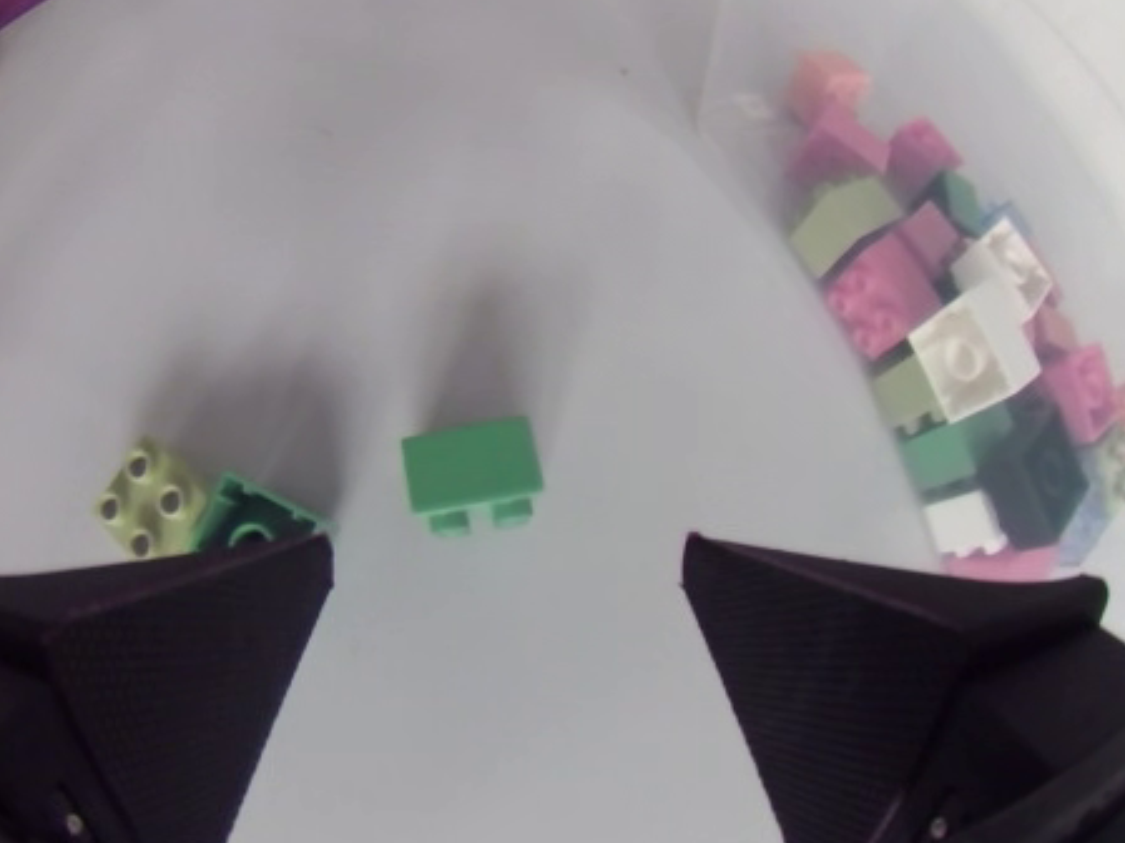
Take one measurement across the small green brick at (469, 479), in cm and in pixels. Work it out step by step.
Real size ≈ 3.1 cm
Edge pixels: (411, 489), (540, 467)
Size in the image = √((540 − 411)² + (489 − 467)²) = 131 px
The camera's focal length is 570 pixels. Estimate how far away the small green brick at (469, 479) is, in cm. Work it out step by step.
Distance = focal length × real size / size in the image = 570 × 3.1 / 131 = 13.5 cm
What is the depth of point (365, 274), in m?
0.18
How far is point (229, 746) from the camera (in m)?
0.06
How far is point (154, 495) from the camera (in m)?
0.14
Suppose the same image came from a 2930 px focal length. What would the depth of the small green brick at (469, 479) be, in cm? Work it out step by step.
Distance = focal length × real size / size in the image = 2930 × 3.1 / 131 = 69.3 cm
